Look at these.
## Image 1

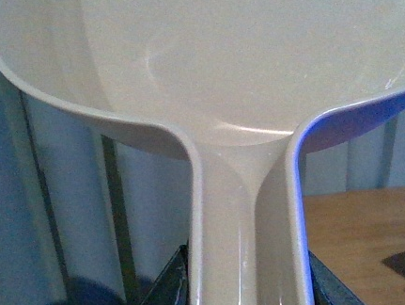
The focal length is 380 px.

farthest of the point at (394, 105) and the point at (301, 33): the point at (301, 33)
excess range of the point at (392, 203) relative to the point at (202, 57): 55.9 cm
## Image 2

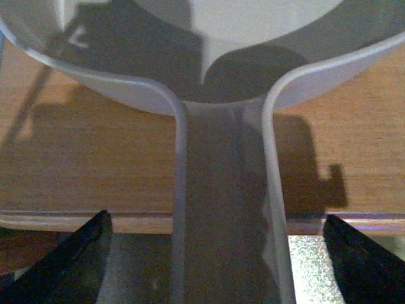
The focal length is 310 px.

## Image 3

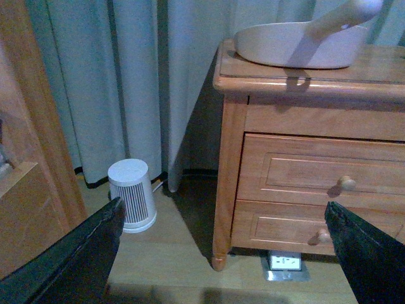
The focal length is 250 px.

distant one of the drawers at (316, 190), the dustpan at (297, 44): the drawers
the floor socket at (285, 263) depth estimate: 62.6 cm
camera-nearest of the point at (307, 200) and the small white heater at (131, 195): the point at (307, 200)
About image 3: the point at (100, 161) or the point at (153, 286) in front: the point at (153, 286)
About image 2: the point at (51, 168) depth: 16.8 cm
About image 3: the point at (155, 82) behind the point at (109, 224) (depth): 62.8 cm
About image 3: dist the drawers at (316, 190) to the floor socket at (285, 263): 27.2 cm
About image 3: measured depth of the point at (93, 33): 65.2 cm
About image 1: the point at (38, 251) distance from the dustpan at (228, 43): 70.3 cm
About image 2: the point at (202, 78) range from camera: 17.0 cm
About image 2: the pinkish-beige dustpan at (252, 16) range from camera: 17.7 cm
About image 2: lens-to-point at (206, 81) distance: 16.9 cm
